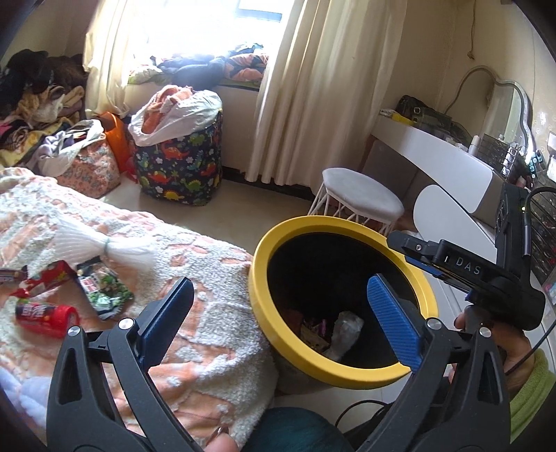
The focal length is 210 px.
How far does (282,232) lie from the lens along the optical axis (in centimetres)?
29.6

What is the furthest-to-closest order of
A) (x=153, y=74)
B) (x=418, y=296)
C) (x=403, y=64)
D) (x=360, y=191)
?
1. (x=153, y=74)
2. (x=403, y=64)
3. (x=360, y=191)
4. (x=418, y=296)

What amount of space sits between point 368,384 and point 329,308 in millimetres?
262

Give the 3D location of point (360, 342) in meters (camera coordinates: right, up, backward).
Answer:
(0.150, -0.220, -0.324)

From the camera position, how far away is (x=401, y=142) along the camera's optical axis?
0.80 m

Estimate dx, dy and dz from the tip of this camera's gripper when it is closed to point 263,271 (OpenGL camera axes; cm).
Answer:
(-1.5, -2.0, -9.8)

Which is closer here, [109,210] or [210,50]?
[109,210]

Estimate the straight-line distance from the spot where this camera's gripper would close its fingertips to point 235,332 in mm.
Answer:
108

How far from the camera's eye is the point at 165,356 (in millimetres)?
141

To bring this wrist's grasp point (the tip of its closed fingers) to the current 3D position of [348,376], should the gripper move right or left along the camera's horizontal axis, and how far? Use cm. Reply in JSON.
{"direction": "right", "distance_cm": 6.1}

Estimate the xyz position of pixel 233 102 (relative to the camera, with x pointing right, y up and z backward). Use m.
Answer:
(-0.264, 0.713, -1.122)

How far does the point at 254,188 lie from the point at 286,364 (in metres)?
1.27

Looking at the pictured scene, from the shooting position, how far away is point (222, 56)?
996 millimetres

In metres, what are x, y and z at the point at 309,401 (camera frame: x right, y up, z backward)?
(0.085, -0.472, -0.411)

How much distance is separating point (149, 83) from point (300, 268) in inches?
61.88

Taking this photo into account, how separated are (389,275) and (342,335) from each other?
132 mm

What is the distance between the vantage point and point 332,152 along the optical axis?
3.781 ft

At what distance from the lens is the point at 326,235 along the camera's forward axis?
34.4 centimetres

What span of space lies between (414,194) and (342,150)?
577mm

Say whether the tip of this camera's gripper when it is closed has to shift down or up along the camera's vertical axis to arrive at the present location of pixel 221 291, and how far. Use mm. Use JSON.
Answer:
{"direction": "down", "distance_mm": 43}

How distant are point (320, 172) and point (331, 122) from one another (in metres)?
0.31

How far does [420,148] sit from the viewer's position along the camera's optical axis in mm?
653

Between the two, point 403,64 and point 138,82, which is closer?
point 403,64

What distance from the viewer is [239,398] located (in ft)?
0.47

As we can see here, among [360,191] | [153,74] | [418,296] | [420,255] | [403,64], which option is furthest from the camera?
[153,74]

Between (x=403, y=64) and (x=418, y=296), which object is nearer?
(x=418, y=296)

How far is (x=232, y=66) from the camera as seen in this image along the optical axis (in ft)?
3.38
